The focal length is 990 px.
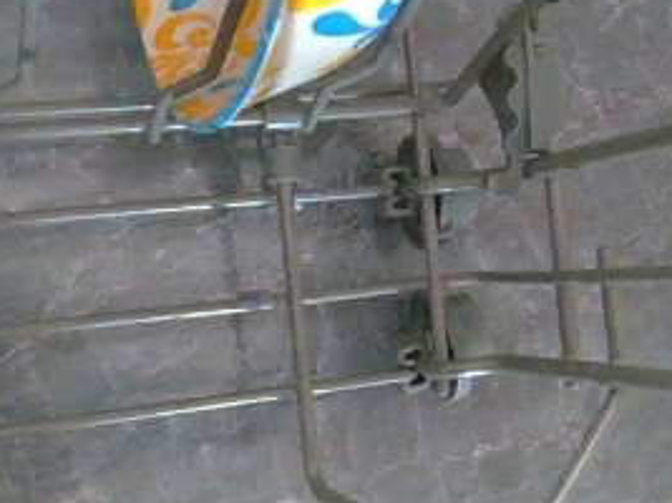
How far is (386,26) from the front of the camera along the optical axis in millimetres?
221

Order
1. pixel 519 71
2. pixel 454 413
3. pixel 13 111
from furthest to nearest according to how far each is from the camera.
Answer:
1. pixel 454 413
2. pixel 13 111
3. pixel 519 71

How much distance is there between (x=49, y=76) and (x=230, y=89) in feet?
0.313

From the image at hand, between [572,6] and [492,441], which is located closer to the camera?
[492,441]

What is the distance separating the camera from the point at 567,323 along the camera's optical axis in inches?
12.15

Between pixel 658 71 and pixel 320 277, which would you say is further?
pixel 658 71

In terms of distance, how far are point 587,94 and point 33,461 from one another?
22.6 centimetres

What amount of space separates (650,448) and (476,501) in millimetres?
71

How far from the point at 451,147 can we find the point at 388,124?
0.100 feet

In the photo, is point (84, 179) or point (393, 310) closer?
point (84, 179)

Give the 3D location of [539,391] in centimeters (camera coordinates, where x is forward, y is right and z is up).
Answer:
(34.3, 7.0, -4.8)

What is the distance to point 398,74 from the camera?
33.0 cm

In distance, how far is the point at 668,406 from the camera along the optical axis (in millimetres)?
361

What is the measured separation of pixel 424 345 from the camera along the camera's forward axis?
1.007 feet

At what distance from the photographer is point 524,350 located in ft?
1.122

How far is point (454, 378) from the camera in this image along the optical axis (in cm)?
31.0

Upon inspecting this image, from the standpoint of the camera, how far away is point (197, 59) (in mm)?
257

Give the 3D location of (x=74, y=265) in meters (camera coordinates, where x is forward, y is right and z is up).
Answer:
(0.291, -0.078, -0.004)

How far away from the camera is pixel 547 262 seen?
34.6 cm

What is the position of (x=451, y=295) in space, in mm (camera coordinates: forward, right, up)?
(307, 35, -14)

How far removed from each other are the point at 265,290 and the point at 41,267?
0.227 feet

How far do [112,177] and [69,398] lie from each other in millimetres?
68

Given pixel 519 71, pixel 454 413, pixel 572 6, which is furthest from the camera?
pixel 572 6
